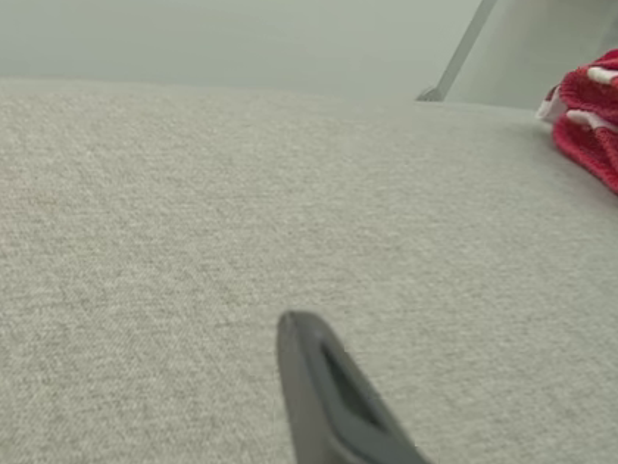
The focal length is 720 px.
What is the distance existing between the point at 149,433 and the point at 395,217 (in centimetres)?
15.1

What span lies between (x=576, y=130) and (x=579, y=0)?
360.4 centimetres

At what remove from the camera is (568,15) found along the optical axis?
3.36 m

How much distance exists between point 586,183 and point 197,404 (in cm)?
28.6

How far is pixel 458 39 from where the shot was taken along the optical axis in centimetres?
89.1

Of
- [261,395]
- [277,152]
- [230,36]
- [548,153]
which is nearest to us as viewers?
[261,395]

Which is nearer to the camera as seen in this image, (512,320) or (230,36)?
(512,320)

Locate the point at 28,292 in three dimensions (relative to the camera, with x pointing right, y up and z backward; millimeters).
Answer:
(-63, -13, -155)

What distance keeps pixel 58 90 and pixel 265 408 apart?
0.17 meters

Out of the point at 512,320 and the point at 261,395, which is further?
the point at 512,320

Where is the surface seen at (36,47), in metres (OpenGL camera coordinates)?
(-0.227, 0.159, -0.589)

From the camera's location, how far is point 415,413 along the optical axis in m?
0.17

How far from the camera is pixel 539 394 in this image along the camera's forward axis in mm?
204

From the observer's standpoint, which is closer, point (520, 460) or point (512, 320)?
point (520, 460)

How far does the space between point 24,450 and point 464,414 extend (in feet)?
0.35

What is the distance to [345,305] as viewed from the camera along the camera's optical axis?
202 mm

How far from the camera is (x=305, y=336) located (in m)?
0.10

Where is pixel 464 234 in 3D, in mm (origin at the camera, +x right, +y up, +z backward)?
(52, -2, -274)

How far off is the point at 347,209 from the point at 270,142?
0.05 metres

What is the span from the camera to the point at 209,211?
0.22 m

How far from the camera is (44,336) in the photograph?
0.14 metres

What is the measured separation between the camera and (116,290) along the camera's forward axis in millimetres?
169

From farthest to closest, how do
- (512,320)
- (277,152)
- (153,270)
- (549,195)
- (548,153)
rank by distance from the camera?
(548,153)
(549,195)
(277,152)
(512,320)
(153,270)
